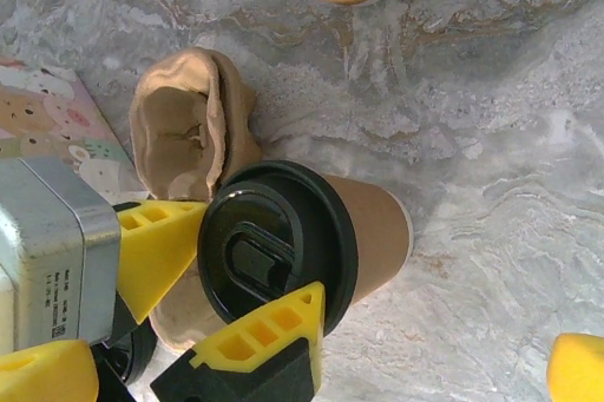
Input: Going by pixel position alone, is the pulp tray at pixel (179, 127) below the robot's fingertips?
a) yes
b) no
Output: b
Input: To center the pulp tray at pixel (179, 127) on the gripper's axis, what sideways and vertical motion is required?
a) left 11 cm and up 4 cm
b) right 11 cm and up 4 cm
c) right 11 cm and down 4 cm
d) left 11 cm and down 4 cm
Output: d
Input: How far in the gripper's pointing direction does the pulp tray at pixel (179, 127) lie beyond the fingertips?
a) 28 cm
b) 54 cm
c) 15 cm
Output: a
